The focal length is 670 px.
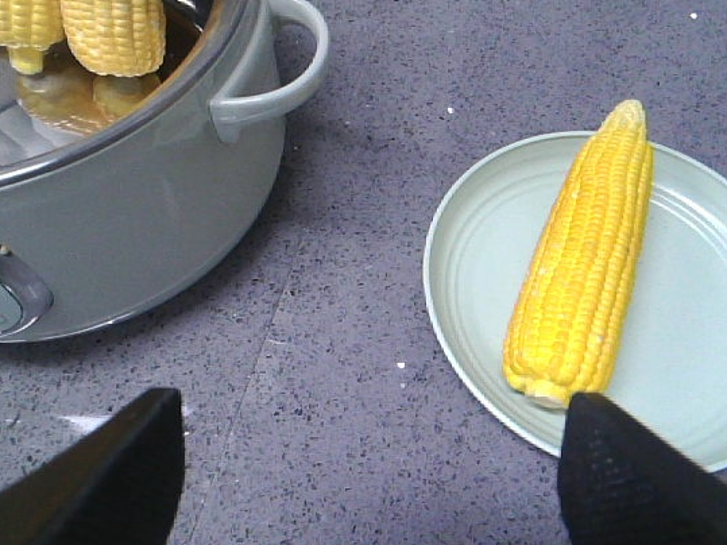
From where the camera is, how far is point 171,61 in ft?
1.222

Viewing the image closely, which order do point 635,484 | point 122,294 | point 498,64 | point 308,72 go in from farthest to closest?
point 498,64, point 122,294, point 308,72, point 635,484

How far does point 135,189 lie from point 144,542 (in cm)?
19.1

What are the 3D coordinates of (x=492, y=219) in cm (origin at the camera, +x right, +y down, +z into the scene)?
(7.4, -3.0, 38.0)

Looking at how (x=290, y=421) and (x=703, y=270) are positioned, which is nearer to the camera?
(x=290, y=421)

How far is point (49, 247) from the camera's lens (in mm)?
266

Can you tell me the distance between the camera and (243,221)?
1.125 feet

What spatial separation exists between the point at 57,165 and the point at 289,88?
0.304ft

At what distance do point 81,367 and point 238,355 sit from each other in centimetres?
7.8

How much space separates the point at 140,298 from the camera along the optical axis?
31.6cm

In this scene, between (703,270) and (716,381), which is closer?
(716,381)

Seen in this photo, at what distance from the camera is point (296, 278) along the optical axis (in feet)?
1.224

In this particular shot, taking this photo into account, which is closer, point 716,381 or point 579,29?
point 716,381

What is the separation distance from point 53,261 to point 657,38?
0.423 m

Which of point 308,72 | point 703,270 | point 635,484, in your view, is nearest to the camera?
point 635,484

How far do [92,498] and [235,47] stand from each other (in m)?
0.229

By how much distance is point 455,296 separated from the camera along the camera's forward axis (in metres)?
0.354

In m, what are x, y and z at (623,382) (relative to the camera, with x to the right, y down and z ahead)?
(0.132, 0.056, 0.338)

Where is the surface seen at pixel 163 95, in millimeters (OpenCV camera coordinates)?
(-76, -68, 259)

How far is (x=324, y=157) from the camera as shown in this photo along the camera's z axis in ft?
1.366

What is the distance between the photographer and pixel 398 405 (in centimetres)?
33.8

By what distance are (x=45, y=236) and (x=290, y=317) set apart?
135 mm

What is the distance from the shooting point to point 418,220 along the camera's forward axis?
394mm
